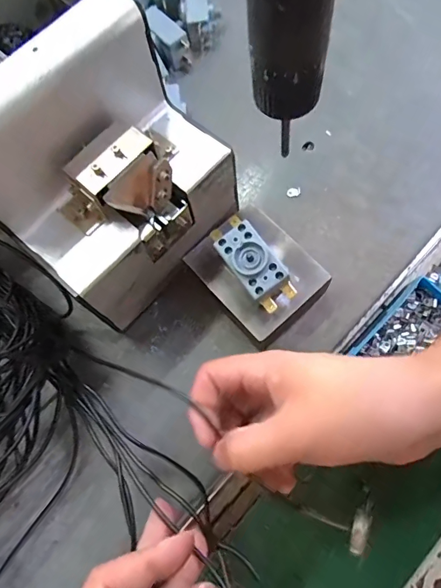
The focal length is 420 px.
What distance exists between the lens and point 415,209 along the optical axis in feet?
1.04

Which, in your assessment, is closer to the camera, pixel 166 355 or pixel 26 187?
pixel 26 187

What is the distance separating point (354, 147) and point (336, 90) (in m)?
0.06

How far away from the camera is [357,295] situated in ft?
0.98

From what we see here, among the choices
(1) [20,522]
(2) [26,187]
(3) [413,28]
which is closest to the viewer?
(2) [26,187]

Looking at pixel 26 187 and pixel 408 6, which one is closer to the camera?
pixel 26 187

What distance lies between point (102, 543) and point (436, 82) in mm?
429

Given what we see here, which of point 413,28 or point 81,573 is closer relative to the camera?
point 81,573

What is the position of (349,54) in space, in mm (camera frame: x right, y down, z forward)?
(113, -211, 374)

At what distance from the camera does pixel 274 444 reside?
0.20 metres

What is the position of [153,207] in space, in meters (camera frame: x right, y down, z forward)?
(-0.039, -0.050, 0.246)

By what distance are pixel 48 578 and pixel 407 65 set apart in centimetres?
46.2

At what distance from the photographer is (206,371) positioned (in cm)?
24.1

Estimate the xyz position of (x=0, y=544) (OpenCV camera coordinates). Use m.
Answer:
(-0.139, 0.158, 0.267)

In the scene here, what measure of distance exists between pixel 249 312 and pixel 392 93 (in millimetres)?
231

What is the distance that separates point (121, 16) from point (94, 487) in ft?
0.89

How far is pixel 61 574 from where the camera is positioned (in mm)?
257

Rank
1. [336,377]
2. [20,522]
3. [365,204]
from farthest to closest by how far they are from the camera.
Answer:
[365,204], [20,522], [336,377]

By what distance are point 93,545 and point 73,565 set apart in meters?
0.01

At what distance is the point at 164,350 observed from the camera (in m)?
0.30

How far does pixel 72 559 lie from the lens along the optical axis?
0.855ft

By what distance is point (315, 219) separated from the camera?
322 mm

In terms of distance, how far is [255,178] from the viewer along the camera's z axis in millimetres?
339
